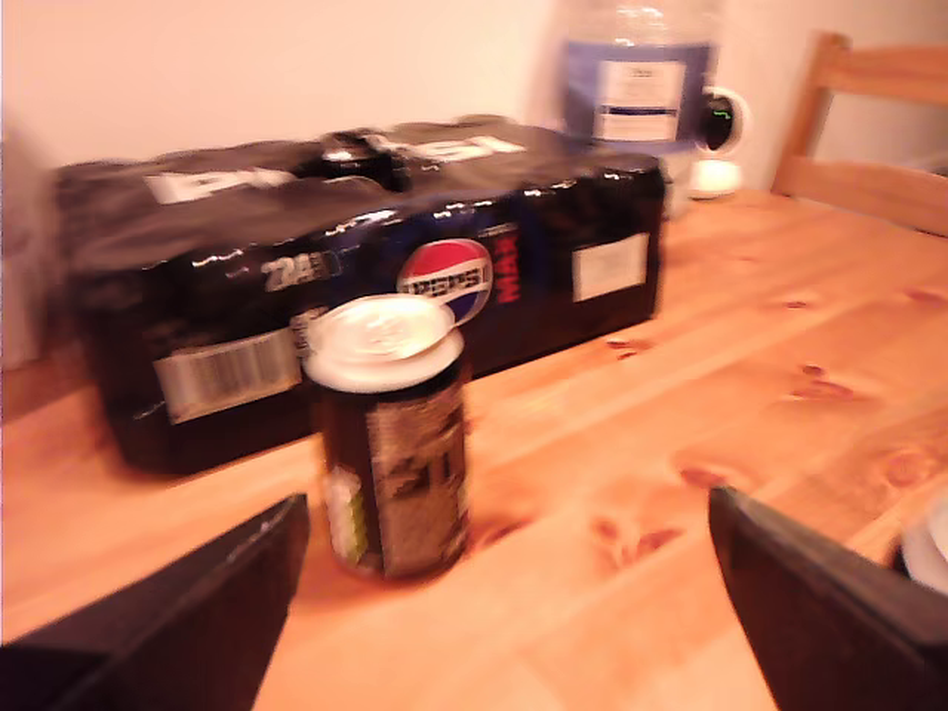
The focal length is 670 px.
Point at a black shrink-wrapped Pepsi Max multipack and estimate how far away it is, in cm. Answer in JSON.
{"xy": [205, 258], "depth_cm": 33.9}
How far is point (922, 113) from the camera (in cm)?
118.9
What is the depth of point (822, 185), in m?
0.859
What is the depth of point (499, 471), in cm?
36.9
